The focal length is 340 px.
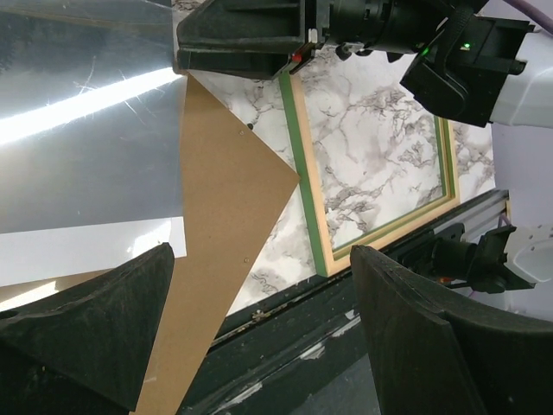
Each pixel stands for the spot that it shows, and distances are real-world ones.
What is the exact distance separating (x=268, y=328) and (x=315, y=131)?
0.788ft

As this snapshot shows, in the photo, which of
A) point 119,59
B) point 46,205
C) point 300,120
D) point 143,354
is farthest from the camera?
point 300,120

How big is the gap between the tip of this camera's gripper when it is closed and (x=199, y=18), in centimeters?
16.6

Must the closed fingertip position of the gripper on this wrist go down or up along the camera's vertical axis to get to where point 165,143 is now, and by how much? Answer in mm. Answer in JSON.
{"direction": "up", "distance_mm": 81}

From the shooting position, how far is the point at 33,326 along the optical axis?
0.215ft

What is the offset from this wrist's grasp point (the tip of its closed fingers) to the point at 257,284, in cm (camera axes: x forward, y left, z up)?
(22.5, 1.7, -6.2)

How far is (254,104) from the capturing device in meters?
0.36

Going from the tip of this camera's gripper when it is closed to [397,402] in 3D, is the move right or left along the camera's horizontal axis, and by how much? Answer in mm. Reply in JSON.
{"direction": "right", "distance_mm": 41}

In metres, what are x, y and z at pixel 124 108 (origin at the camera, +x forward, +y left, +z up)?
(0.284, 0.130, 0.087)

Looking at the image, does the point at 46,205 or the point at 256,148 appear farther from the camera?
the point at 256,148

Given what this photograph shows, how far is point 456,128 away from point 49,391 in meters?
0.69

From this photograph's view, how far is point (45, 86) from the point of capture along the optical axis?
25.2 centimetres

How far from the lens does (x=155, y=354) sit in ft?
1.00

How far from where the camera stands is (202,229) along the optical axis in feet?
1.08

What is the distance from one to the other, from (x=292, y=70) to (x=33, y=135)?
0.21 metres

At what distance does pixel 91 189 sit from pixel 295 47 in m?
0.19

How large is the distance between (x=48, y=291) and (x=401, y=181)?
46.5 centimetres

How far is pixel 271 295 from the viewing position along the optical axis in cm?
38.5

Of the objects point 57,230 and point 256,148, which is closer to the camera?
point 57,230

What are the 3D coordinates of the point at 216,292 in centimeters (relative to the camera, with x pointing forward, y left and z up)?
(33.9, 6.2, -8.1)

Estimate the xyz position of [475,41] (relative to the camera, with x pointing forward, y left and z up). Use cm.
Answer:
(25.6, -15.1, 13.0)

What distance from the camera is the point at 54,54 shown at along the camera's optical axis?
254 mm

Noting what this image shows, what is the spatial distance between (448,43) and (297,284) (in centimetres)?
28.6

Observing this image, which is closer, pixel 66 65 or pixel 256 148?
pixel 66 65

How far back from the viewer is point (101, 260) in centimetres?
27.8

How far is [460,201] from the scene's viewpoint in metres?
0.64

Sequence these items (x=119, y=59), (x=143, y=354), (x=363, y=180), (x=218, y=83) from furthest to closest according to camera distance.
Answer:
1. (x=363, y=180)
2. (x=218, y=83)
3. (x=119, y=59)
4. (x=143, y=354)
